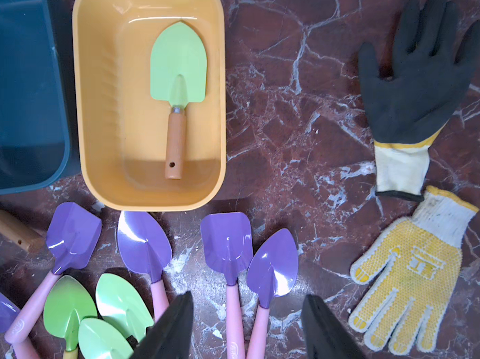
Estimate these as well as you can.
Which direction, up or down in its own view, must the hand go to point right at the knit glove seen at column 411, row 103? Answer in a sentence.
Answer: Go up to aim at the knit glove seen at column 411, row 103.
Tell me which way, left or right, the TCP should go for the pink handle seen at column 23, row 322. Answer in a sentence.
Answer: I'm going with left.
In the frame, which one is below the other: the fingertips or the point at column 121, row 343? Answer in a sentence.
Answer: In the frame, the point at column 121, row 343 is below the fingertips.
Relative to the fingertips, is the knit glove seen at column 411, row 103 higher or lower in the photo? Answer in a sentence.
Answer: The knit glove seen at column 411, row 103 is higher in the photo.
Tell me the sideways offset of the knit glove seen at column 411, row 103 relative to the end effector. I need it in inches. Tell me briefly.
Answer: 8.2 inches right or so.
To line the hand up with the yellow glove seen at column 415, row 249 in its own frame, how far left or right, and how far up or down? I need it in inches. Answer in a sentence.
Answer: Aligning the claw with the yellow glove seen at column 415, row 249 in the gripper frame takes 9.4 inches right and 5.8 inches down.
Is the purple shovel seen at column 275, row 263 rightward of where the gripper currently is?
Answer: yes
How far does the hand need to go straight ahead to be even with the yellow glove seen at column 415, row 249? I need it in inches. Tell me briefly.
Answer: 7.3 inches from the fingertips.
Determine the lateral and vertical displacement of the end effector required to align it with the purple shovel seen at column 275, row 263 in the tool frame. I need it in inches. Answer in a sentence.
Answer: Aligning the claw with the purple shovel seen at column 275, row 263 in the gripper's frame takes 1.5 inches right and 6.5 inches down.
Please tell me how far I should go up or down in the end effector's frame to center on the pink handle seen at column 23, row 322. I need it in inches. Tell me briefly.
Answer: Looks like 8.9 inches down.
